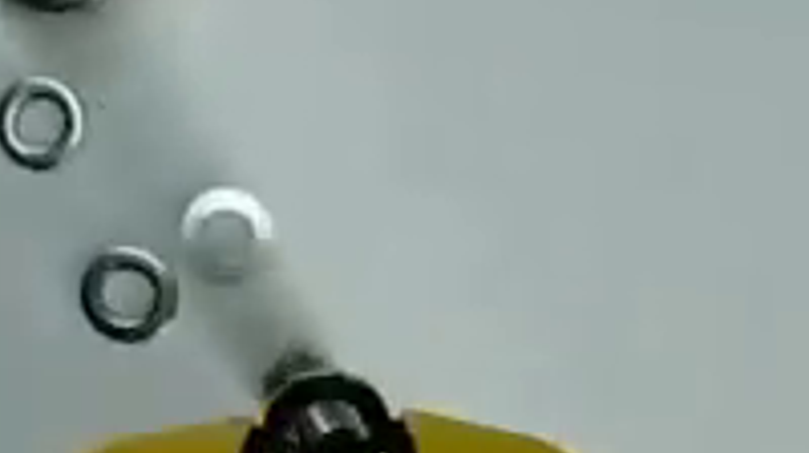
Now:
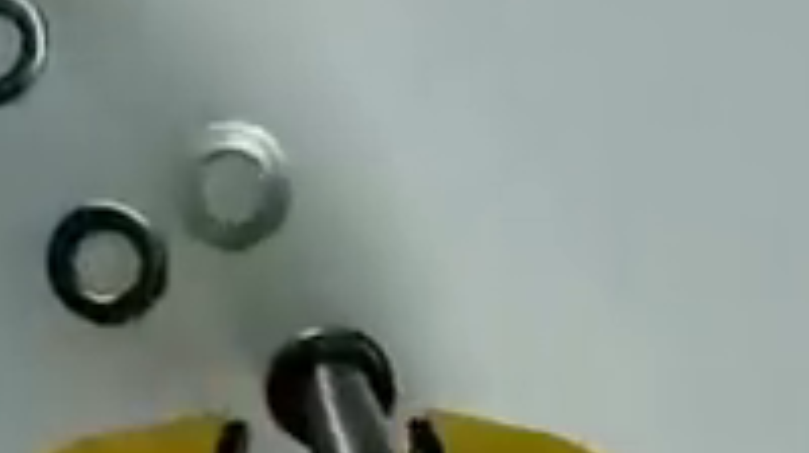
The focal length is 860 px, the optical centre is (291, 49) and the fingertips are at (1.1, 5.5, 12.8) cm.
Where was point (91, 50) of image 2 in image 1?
[120, 129]
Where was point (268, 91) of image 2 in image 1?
[268, 160]
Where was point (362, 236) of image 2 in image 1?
[334, 276]
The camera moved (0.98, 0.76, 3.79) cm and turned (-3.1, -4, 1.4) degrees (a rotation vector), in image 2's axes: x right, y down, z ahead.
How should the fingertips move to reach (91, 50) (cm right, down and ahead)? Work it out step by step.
Match in image 1: (120, 129)
Lens distortion: small
With the camera's turn undone = (120, 129) rotated by (3.1, 4, -1.4) degrees = (184, 85)
Parallax in x = 184 - 91 = 93 px
Pixels from centre = 184 - 291 = -107 px
Depth = (focal length * move right - pixels from centre * move ahead) / parallax = (860 * 0.98 - (-107) * 3.79) / 93 = (842.8 - (-405.53)) / 93 = 1248.33 / 93 = 13.4 cm
Right of the camera = (x - centre x) * depth / focal length = (91 - 291) * 13.4 / 860 = -3.1 cm
Down from the camera = (y - centre y) * depth / focal length = (50 - 49) * 13.4 / 860 = 0.0 cm
Offset = (right, down, depth) - fingertips = (-3.1, 0.0, 13.4) - (1.1, 5.5, 12.8) = (-4.2, -5.5, 0.6) cm
Between the fingers? no
